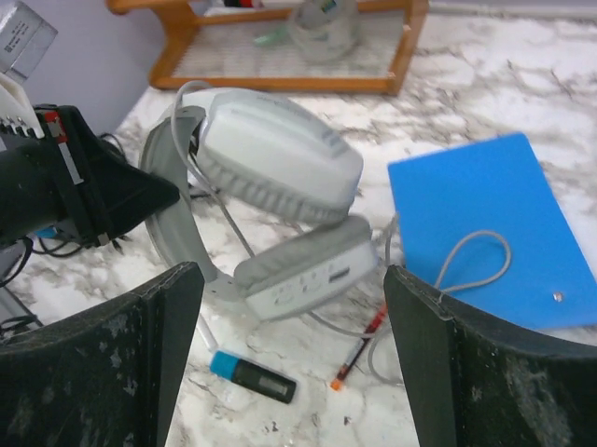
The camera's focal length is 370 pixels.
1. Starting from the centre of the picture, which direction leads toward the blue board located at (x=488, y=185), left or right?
right
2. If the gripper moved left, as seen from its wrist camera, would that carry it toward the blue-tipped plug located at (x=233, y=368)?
yes
